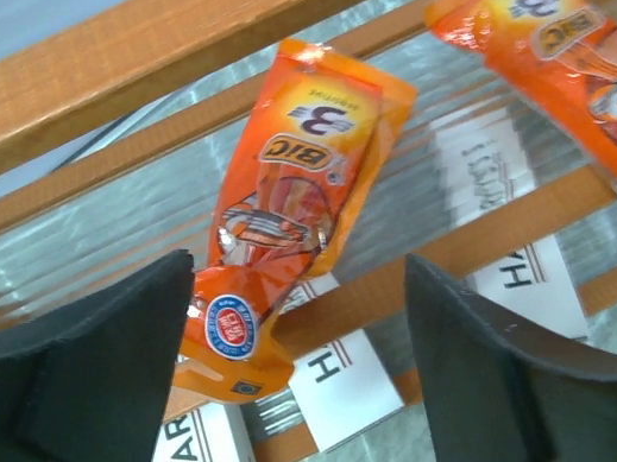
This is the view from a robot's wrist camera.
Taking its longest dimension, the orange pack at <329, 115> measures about 16.5 centimeters.
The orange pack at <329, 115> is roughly 5.9 centimeters across.
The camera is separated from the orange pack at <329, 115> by 21.5 centimeters.
